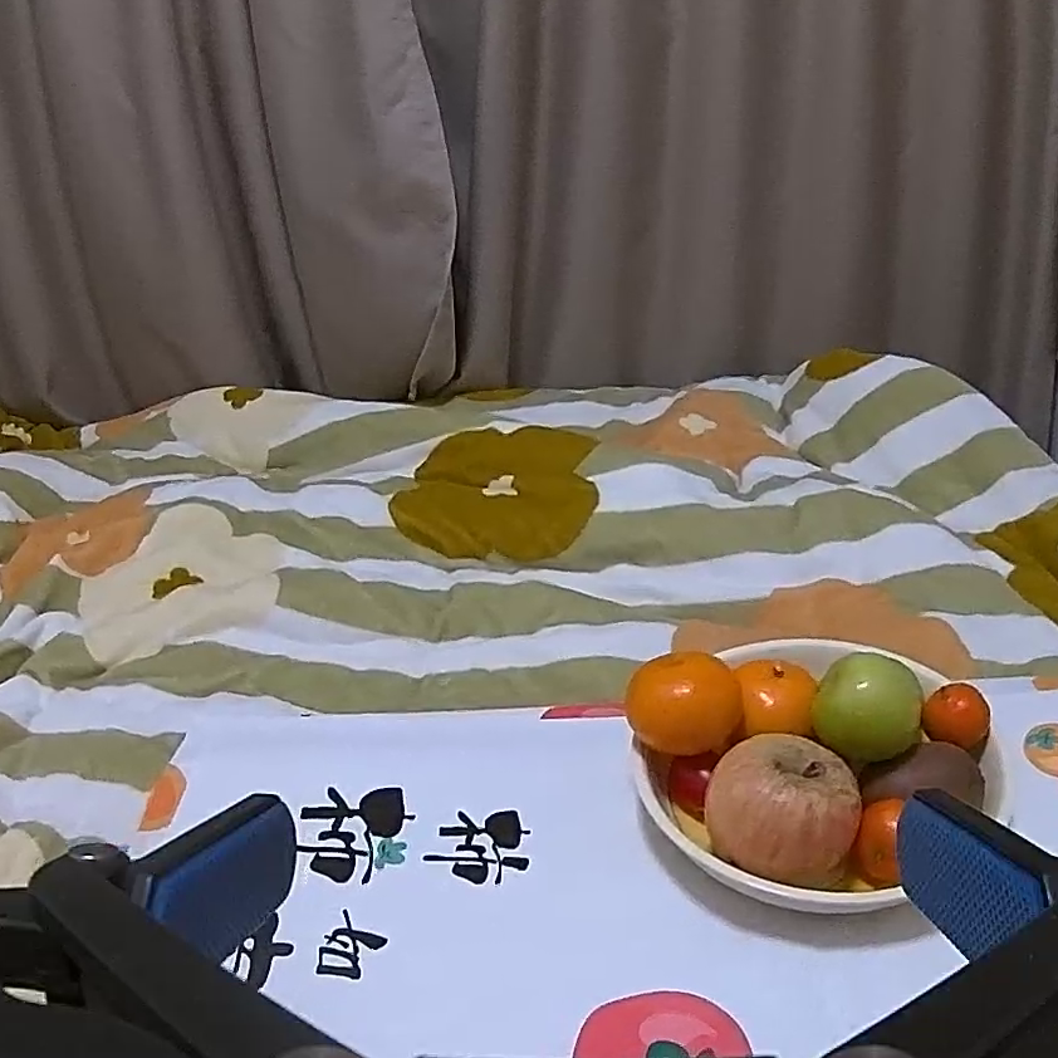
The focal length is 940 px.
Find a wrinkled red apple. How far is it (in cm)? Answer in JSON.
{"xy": [779, 796], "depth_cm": 39.4}
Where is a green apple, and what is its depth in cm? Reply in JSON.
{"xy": [870, 700], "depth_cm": 43.7}
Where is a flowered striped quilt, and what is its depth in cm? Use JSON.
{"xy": [4, 631], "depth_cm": 91.6}
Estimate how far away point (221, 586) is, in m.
1.00
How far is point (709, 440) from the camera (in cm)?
126.1
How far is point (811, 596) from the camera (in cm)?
95.4
